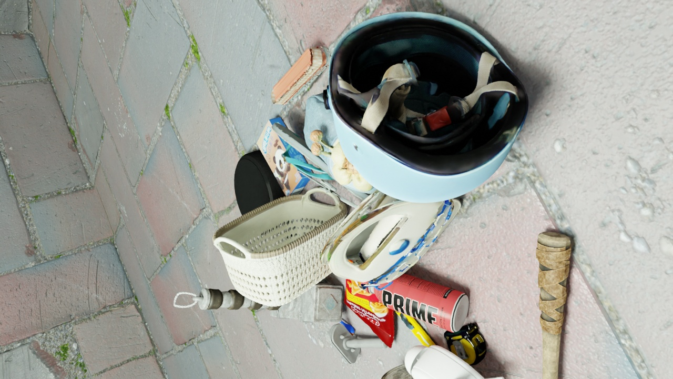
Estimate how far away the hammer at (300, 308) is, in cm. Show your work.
Opposite edges: (173, 303), (343, 303)
Physical size parallel to the image plane ≈ 34.3 cm
Size in pixels = 343 - 173 = 170 px
Focal length ≈ 480 px
Depth = focal length · physical size / size in pixels = 480 · 34.3 / 170 = 96.8 cm
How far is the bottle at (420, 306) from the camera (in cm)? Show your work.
Opposite edges: (373, 288), (464, 322)
Physical size parallel to the image plane ≈ 15.8 cm
Size in pixels = √((464 - 373)² + (322 - 288)²) = 97 px
Depth = focal length · physical size / size in pixels = 480 · 15.8 / 97 = 78.2 cm
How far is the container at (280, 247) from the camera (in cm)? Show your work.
Opposite edges: (226, 271), (347, 211)
Physical size parallel to the image plane ≈ 25.3 cm
Size in pixels = √((347 - 226)² + (271 - 211)²) = 135 px
Depth = focal length · physical size / size in pixels = 480 · 25.3 / 135 = 90.0 cm
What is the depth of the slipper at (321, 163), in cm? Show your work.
Opposite edges: (273, 124), (366, 197)
Physical size parallel to the image plane ≈ 21.8 cm
Size in pixels = √((366 - 273)² + (197 - 124)²) = 118 px
Depth = focal length · physical size / size in pixels = 480 · 21.8 / 118 = 88.7 cm
